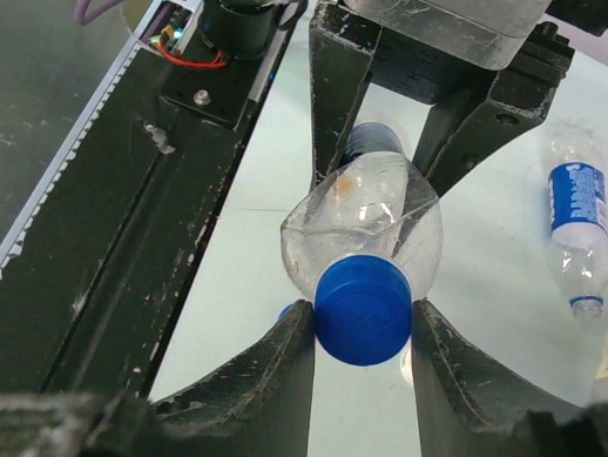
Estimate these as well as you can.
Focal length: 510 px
The forward distance from the fingertips along the gripper's pointing direction to the bottle at column 362, row 232 is 0.04 m.
The gap between the jaw tips and the blue cap at column 362, row 291 is about 0.01 m.
